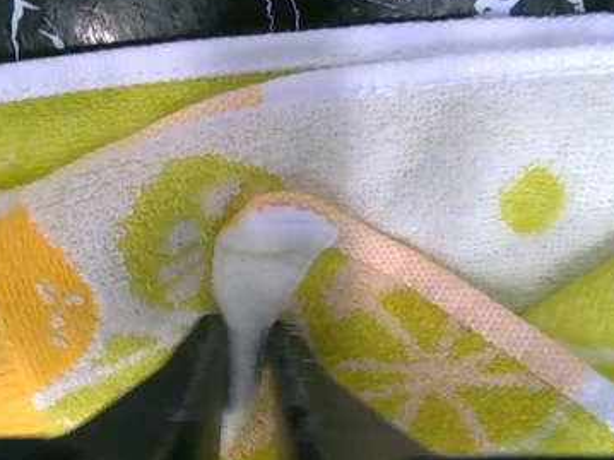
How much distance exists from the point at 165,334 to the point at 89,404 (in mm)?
22

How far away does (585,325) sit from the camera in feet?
0.45

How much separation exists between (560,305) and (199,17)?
91 mm

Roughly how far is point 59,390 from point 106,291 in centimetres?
2.4

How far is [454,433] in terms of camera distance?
134 millimetres

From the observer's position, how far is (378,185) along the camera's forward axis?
130 mm

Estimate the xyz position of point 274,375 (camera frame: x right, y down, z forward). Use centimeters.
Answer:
(-0.6, 2.6, 11.7)

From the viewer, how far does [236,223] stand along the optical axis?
12.6 centimetres

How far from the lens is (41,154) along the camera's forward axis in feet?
0.42

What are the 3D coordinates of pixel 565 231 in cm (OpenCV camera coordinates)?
(5.1, 0.0, 13.6)

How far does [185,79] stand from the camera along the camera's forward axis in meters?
0.12

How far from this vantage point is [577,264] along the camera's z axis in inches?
5.47

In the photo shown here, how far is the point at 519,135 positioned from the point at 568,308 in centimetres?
3.7

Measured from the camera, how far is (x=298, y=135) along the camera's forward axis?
0.413ft

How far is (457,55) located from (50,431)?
0.11 metres

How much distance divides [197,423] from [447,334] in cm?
6.3

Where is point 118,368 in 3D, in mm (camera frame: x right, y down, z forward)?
(-38, 28, 131)

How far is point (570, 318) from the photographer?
136 mm
